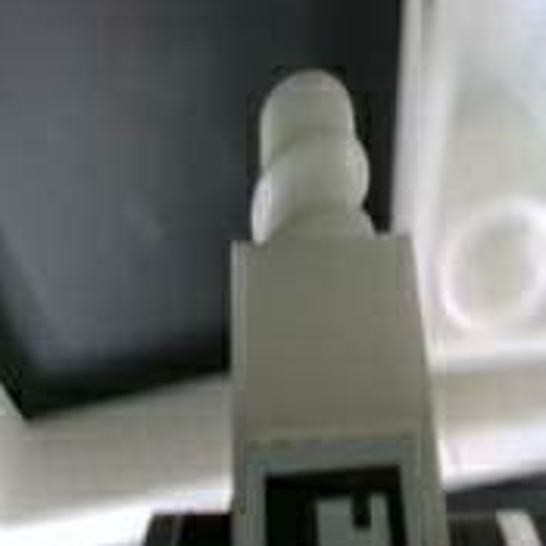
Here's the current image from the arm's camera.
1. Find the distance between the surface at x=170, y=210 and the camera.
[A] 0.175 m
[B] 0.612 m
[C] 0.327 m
[A] 0.175 m
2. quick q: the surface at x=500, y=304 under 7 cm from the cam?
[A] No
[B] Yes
[A] No
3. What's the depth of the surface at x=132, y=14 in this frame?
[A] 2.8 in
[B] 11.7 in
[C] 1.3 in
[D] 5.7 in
[D] 5.7 in
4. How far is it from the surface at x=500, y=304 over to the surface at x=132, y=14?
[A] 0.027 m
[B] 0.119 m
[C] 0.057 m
[B] 0.119 m
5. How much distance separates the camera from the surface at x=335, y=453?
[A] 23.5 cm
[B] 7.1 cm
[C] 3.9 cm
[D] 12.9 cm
[B] 7.1 cm
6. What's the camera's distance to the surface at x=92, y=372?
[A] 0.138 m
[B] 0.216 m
[B] 0.216 m
